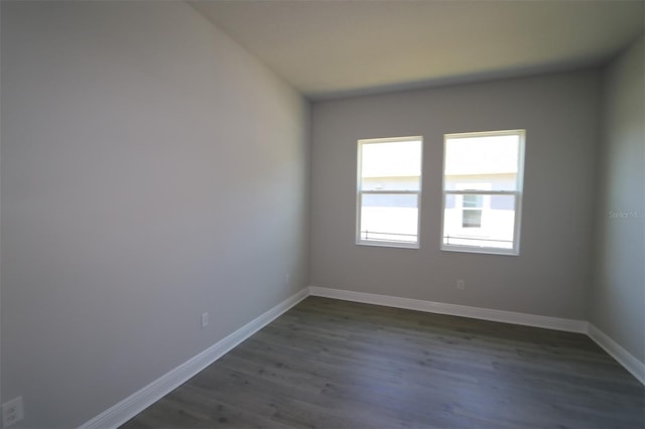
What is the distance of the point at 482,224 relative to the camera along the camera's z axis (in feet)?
11.2

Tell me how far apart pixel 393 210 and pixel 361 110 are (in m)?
1.46

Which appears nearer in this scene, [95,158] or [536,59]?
[95,158]

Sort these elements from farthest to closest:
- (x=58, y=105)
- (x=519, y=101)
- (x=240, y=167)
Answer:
(x=519, y=101), (x=240, y=167), (x=58, y=105)

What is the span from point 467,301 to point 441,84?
2671 mm

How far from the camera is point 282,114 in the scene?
331cm

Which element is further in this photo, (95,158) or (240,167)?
(240,167)

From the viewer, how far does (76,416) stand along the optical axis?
1481mm

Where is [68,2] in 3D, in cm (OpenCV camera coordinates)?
(-129, -107, 139)

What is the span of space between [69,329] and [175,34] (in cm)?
199

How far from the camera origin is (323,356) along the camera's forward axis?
8.09 ft

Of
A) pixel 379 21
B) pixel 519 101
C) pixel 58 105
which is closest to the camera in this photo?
pixel 58 105

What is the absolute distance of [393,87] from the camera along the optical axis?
135 inches

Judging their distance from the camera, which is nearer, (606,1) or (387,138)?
(606,1)

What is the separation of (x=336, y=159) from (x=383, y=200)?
0.90 meters

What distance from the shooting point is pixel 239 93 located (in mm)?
2596

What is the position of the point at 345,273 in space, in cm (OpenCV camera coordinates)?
(33, 85, 398)

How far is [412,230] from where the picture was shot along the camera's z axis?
3.70 metres

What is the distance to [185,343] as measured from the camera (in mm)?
2143

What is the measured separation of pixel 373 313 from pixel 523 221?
206 centimetres

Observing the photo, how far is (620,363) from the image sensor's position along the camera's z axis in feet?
7.85

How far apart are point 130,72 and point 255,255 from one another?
6.09ft

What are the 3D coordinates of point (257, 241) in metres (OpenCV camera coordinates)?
(-0.70, 0.29, 2.95)
